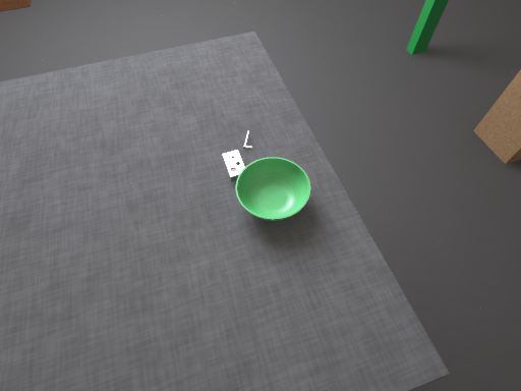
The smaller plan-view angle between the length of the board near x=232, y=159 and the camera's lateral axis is 71°.
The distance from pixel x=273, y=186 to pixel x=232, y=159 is 11 centimeters.
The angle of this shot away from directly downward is 33°.
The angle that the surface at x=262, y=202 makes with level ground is 2°.
